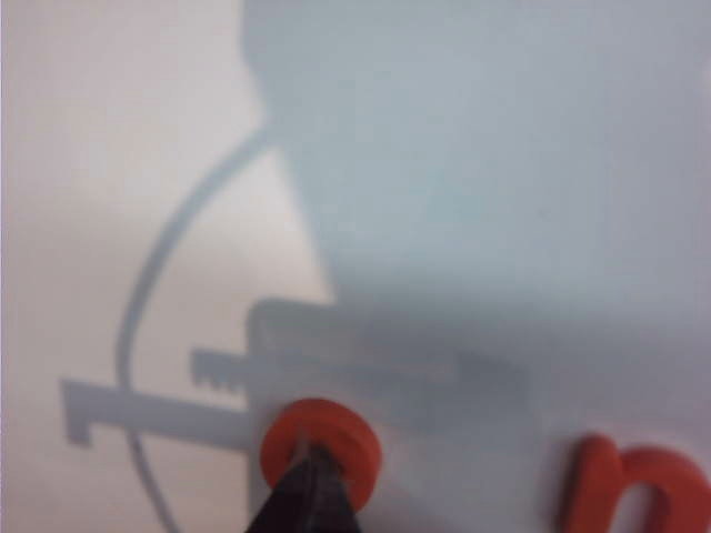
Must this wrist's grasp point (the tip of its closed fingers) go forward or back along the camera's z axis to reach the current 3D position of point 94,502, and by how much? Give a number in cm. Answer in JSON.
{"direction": "forward", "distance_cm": 2.4}

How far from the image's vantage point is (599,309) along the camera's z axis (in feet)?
0.271

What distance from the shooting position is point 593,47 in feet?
0.240

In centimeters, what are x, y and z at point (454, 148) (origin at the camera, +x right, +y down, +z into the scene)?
(1.5, -1.9, 8.1)

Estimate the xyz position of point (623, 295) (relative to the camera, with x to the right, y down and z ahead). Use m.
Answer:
(0.042, 0.005, 0.081)

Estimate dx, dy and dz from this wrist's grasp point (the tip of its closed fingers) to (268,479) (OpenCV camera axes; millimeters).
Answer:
(-10, 5, 5)

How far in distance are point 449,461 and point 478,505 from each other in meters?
0.011

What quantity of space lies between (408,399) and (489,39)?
0.206 ft

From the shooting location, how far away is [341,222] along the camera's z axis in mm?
88

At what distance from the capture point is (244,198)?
91mm

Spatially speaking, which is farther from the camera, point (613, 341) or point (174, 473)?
point (174, 473)

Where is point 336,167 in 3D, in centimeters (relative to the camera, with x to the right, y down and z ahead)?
(-0.4, -1.7, 8.6)

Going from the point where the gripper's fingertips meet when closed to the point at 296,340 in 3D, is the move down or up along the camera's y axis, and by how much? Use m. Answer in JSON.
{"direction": "up", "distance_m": 0.023}

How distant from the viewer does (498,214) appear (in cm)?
8.2

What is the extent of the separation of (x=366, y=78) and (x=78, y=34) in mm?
53

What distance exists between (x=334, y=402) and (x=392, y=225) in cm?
3.7

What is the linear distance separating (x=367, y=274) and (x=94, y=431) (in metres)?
0.075

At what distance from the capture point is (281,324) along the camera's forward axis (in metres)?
0.096

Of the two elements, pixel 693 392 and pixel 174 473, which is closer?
pixel 693 392

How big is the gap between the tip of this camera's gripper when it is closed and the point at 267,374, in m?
0.019

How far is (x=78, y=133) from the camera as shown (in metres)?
0.095

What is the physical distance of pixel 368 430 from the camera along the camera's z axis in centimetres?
9.6

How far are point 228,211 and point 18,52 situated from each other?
5.0 cm

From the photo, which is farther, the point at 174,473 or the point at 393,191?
the point at 174,473

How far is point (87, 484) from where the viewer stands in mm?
119
